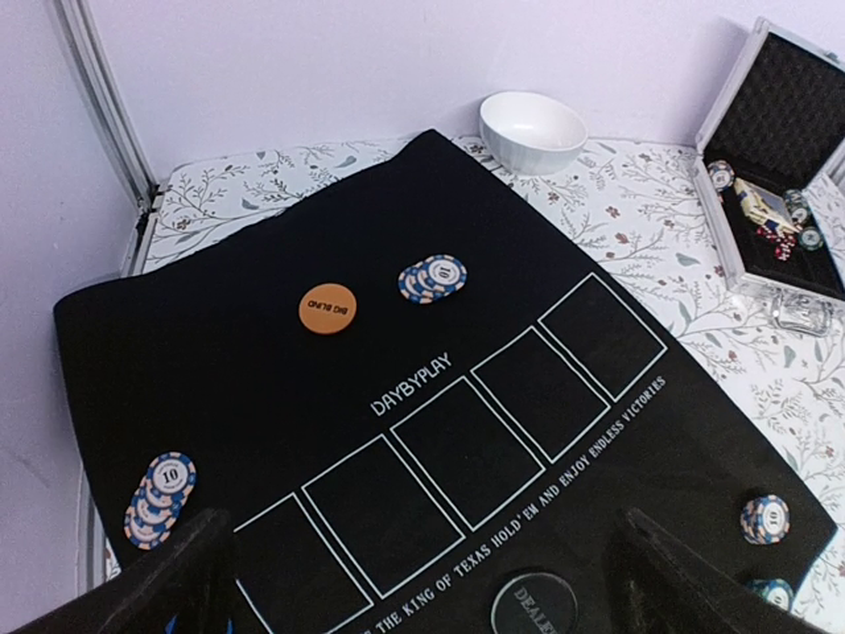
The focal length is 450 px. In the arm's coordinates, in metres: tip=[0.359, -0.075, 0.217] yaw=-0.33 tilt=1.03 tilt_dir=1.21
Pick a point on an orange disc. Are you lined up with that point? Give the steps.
Orange disc: at (326, 307)
Where the gripper would land if lowered vertically: (402, 563)
Offset right in the picture ≈ -0.067 m
Offset up in the picture ≈ 0.200 m
Picture right, in the arm's axes = (cos(yaw), sin(yaw)) = (cos(-0.33), sin(-0.33)) = (0.946, -0.324)
Picture up, in the arm's axes = (-sin(yaw), cos(yaw)) = (0.324, 0.946)
Move = offset right * picture right + offset up * picture up = -0.067 * (0.946, -0.324) + 0.200 * (0.324, 0.946) = (0.001, 0.211) m
New position = tip + move = (0.359, -0.075) + (0.001, 0.211) = (0.360, 0.136) m
Length of the move = sqrt(0.001^2 + 0.211^2) = 0.211 m
Lined up (within 0.02 m)? 0.211 >= 0.02, so no
